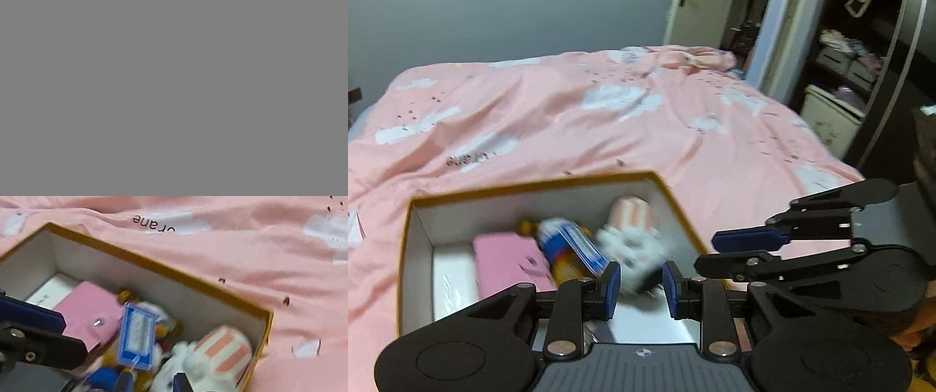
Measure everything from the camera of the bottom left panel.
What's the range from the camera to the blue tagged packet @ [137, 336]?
roughly 29.2 centimeters
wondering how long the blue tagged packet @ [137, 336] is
roughly 6.4 centimeters
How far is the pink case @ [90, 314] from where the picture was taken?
roughly 33.7 centimeters
